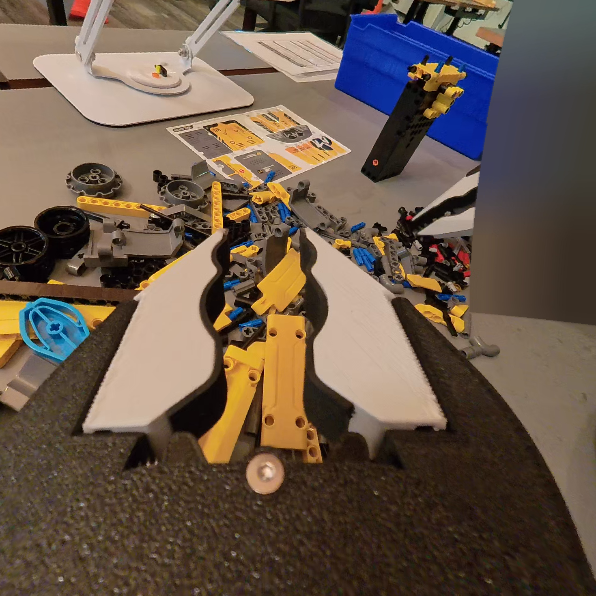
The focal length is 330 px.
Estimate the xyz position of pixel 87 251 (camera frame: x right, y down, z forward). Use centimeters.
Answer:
(-13.6, -3.1, 19.7)

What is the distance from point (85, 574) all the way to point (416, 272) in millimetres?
299

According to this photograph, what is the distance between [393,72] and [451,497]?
23.18 inches

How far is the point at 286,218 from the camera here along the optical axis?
11.12 inches

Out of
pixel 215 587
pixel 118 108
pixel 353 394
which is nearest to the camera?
pixel 215 587

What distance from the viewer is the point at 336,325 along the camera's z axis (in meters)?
0.088

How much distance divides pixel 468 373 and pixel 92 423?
3.12 inches

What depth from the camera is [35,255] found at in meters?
0.175

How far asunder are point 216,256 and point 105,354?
5.0 centimetres

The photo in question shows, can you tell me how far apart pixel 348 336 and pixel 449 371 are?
0.023 metres

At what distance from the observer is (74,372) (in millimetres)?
70

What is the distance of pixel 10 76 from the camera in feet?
0.961

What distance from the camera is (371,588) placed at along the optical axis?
0.046 metres

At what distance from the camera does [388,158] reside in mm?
361

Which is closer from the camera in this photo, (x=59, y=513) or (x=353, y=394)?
(x=59, y=513)

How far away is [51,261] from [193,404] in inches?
7.25

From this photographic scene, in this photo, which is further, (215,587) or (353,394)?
(353,394)

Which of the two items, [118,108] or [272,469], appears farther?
[118,108]

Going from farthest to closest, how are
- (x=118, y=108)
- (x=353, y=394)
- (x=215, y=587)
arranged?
(x=118, y=108) > (x=353, y=394) > (x=215, y=587)

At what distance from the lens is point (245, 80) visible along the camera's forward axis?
461 millimetres

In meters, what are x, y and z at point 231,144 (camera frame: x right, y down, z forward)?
(-0.074, -0.172, 0.342)

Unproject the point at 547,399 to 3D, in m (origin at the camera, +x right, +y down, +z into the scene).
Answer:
(0.179, 0.070, 0.264)

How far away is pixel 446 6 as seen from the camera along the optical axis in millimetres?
3546
